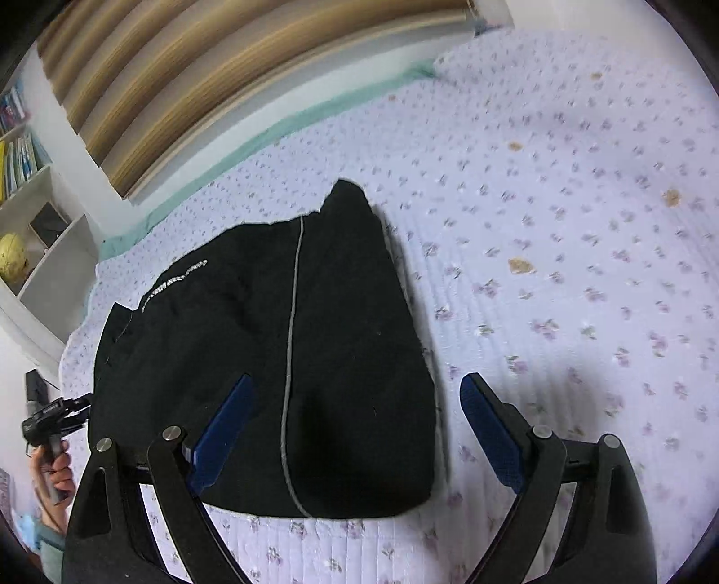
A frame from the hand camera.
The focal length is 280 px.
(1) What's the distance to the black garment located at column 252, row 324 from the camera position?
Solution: I'd say 224 mm.
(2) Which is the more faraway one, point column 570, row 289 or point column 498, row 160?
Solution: Looks like point column 498, row 160.
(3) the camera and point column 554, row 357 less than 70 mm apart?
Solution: no
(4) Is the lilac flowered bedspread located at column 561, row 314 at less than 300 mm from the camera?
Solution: yes
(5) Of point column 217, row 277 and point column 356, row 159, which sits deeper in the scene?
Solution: Point column 356, row 159, I'd say.
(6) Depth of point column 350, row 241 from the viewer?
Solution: The depth is 240 mm.
